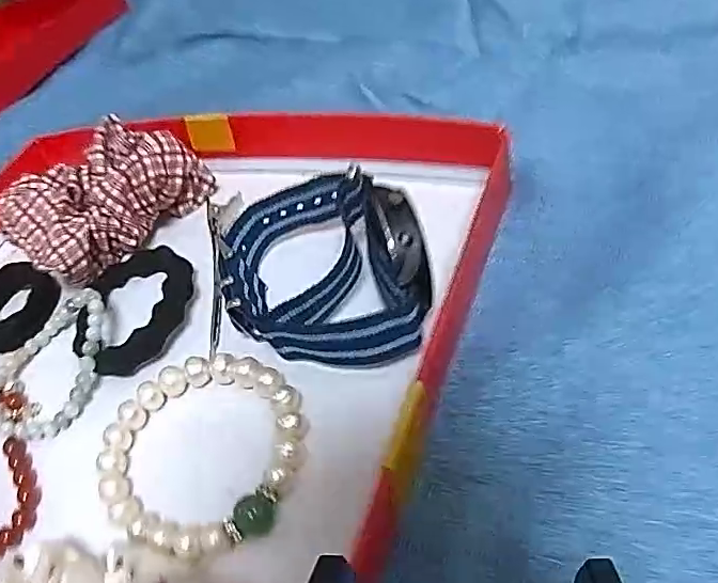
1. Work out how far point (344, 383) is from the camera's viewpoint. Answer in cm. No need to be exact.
about 19cm
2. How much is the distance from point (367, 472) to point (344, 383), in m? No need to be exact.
about 0.03m
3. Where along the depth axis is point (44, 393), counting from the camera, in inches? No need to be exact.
about 9in
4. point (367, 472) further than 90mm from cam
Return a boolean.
true
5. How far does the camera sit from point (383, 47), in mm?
about 346mm
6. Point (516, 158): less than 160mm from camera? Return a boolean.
false
